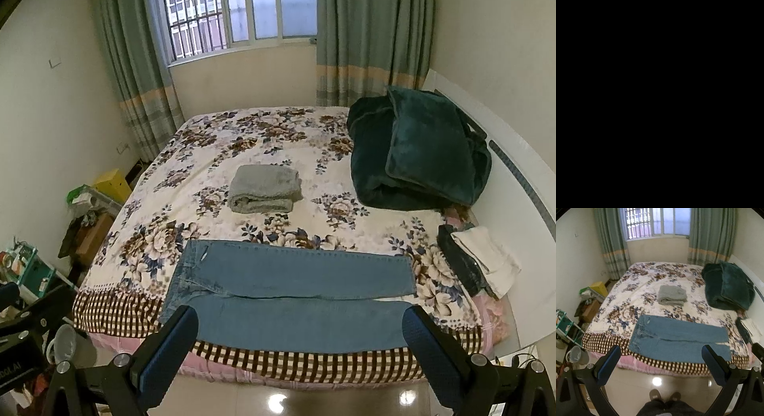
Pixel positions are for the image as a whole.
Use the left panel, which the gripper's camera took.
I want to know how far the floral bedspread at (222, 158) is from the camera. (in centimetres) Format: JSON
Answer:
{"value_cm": 128.6}
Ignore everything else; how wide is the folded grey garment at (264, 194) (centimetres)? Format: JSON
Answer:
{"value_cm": 30.9}
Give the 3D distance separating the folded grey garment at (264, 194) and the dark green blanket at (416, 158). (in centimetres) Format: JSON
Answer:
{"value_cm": 62.1}
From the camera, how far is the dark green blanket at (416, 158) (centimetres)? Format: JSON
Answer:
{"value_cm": 82.4}
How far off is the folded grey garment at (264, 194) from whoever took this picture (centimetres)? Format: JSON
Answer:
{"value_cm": 97.2}
